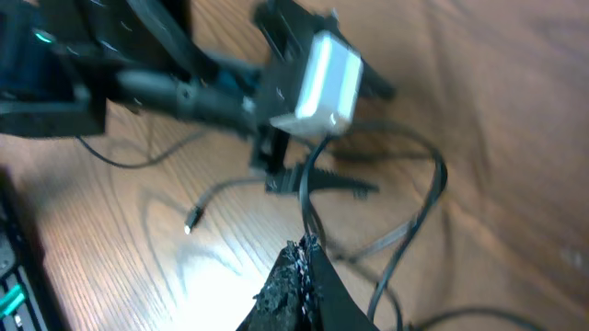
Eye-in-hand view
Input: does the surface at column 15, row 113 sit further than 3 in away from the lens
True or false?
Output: true
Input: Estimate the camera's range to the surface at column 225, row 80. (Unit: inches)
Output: approximately 8 in
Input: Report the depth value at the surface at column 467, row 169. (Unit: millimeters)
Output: approximately 299 mm
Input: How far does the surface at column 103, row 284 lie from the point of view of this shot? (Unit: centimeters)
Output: approximately 36 cm
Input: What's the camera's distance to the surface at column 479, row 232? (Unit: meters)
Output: approximately 0.28 m
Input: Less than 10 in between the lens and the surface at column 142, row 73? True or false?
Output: true
